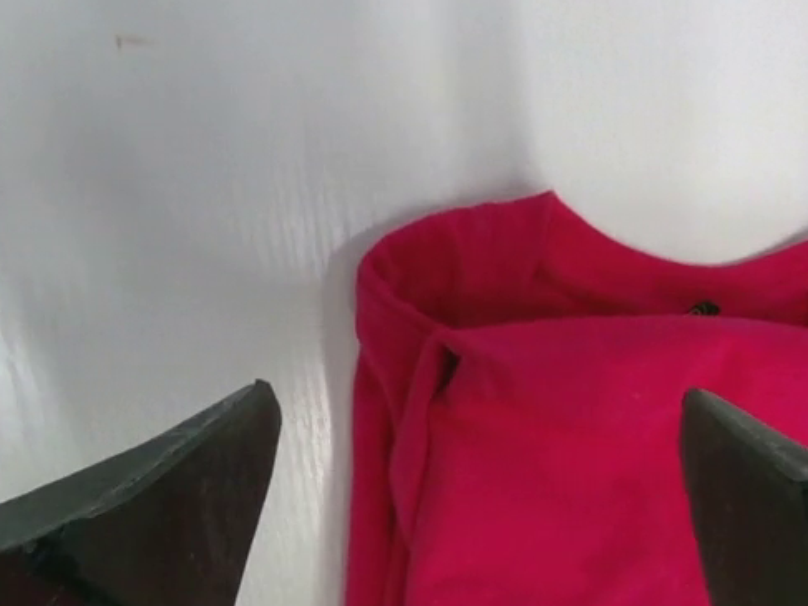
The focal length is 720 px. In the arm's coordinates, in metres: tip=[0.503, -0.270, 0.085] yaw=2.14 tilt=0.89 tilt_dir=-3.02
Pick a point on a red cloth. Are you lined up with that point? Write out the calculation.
Red cloth: pixel (530, 601)
Where the gripper would land if it went straight down: (380, 361)
Gap right in the image ~ 0.047 m
Gap up in the image ~ -0.079 m
Image right, in the arm's axes = (cos(yaw), sin(yaw)) = (cos(2.14), sin(2.14)) = (-0.539, 0.842)
Image up, in the arm's axes = (-sin(yaw), cos(yaw)) = (-0.842, -0.539)
Move = gap right * image right + gap up * image up = 0.047 * (-0.539, 0.842) + (-0.079) * (-0.842, -0.539) = (0.041, 0.082) m
Goal = tip + move = (0.503, -0.270) + (0.041, 0.082) = (0.544, -0.188) m
Distance to move = sqrt(0.041**2 + 0.082**2) = 0.092 m
Lined up (within 0.02 m)? 0.092 >= 0.02, so no
